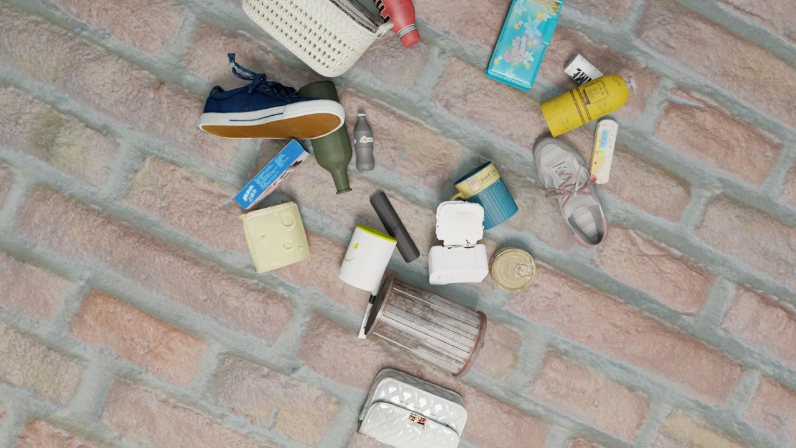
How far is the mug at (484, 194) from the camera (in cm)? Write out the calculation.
Edge pixels: (466, 173), (499, 224)
Physical span ~ 11.4 cm
Span in pixels = sqrt((499 - 466)**2 + (224 - 173)**2) = 61 px
Focal length ~ 570 px
Distance = focal length * physical span / span in pixels = 570 * 11.4 / 61 = 106.5 cm
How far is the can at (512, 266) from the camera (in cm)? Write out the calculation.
Edge pixels: (488, 269), (535, 269)
Physical span ~ 9.2 cm
Span in pixels = 535 - 488 = 47 px
Distance = focal length * physical span / span in pixels = 570 * 9.2 / 47 = 111.6 cm
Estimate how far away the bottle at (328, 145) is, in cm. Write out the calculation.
Edge pixels: (314, 82), (345, 192)
Physical span ~ 21.5 cm
Span in pixels = sqrt((345 - 314)**2 + (192 - 82)**2) = 114 px
Distance = focal length * physical span / span in pixels = 570 * 21.5 / 114 = 107.5 cm
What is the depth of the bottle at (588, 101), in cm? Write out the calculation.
Edge pixels: (545, 121), (634, 83)
Physical span ~ 18.0 cm
Span in pixels = sqrt((634 - 545)**2 + (121 - 83)**2) = 97 px
Distance = focal length * physical span / span in pixels = 570 * 18.0 / 97 = 105.8 cm
